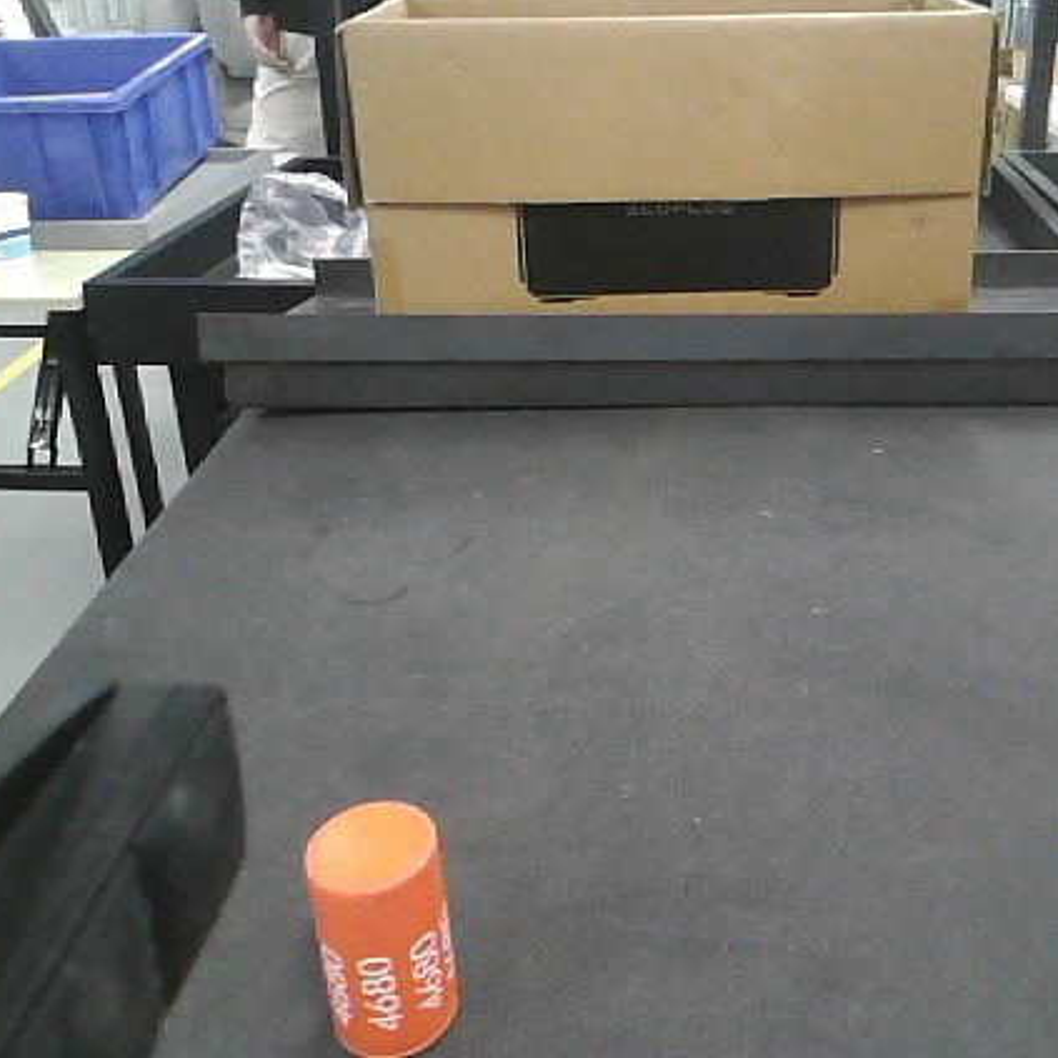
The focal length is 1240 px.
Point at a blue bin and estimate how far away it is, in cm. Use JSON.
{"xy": [63, 116], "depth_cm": 142.7}
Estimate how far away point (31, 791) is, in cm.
9.2
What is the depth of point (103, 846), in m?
0.086
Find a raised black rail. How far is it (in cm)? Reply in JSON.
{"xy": [839, 346], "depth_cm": 93.1}
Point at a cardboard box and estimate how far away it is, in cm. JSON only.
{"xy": [669, 143], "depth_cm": 89.3}
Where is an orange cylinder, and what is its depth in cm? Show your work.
Location: (381, 931)
Opposite edges: (317, 940), (451, 920)
Span in pixels = √((451 - 317)² + (940 - 920)²) = 135 px
True span ≈ 4.5 cm
Depth = focal length · true span / span in pixels = 1240 · 4.5 / 135 = 41.3 cm
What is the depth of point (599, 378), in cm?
94.4
